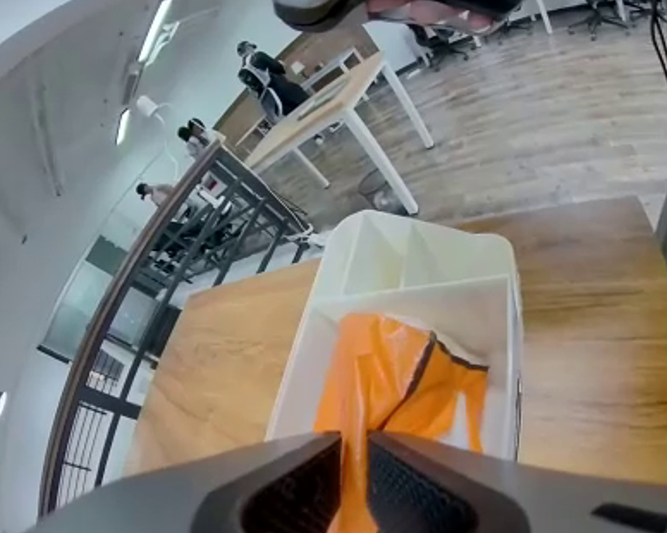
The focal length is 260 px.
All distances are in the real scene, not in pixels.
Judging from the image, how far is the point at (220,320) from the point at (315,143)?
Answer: About 384.5 centimeters.
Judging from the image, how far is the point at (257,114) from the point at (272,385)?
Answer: About 578.5 centimeters.
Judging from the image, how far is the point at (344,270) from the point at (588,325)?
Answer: About 18.5 centimeters.
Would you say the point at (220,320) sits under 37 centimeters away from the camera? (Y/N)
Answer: N
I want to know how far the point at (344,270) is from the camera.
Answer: Its depth is about 17.9 centimeters.
